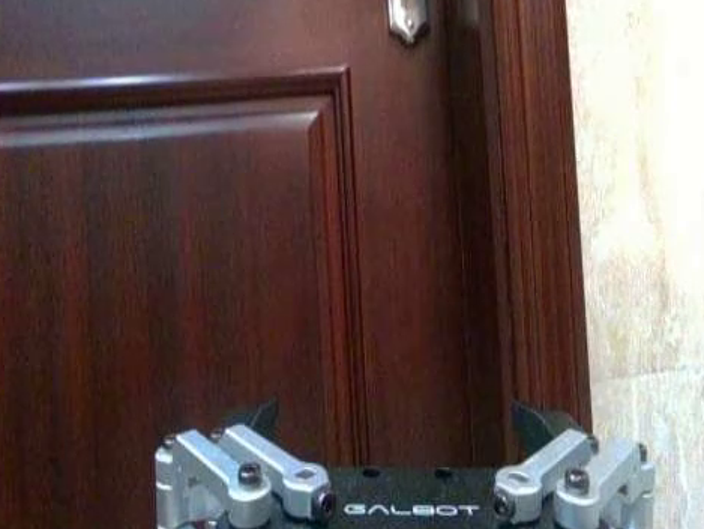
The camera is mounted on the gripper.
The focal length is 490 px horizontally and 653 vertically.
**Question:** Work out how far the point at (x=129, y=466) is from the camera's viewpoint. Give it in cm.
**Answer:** Approximately 51.2 cm.

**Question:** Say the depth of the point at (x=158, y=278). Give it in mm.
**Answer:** Around 511 mm.

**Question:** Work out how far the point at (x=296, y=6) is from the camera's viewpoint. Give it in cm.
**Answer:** The depth is 52.0 cm.

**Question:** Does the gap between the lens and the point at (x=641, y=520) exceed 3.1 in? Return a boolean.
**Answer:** true

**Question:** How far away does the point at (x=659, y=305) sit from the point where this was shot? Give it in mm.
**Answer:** That's 448 mm.

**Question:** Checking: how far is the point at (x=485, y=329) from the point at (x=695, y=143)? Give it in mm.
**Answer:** Approximately 242 mm.

